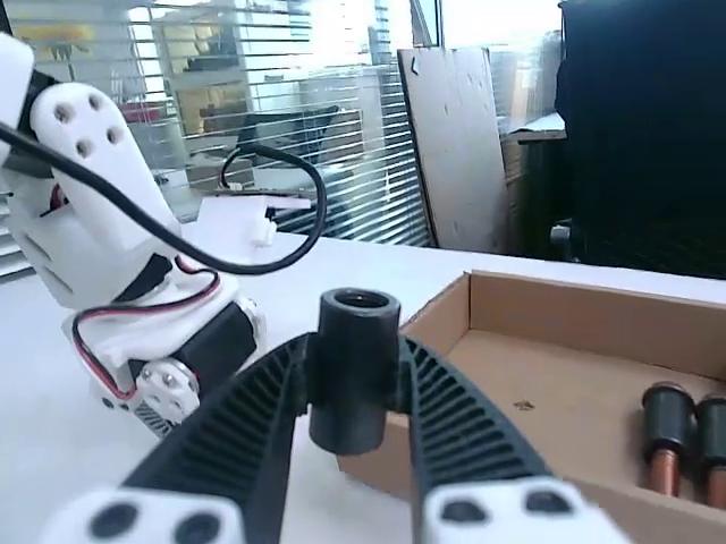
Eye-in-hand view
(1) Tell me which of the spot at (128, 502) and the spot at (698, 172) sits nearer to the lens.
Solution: The spot at (128, 502) is in front.
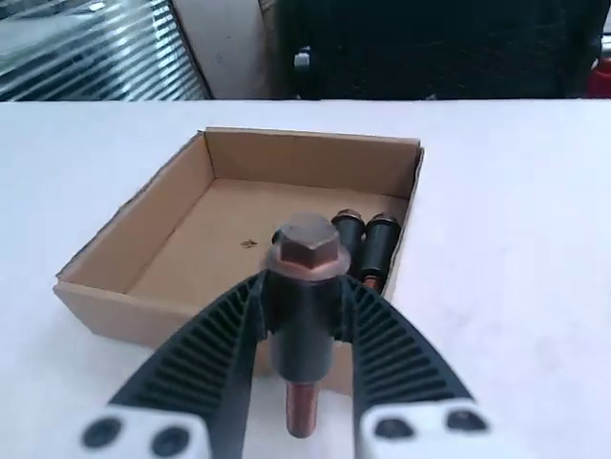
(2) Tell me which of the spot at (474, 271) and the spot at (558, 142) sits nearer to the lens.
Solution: The spot at (474, 271) is in front.
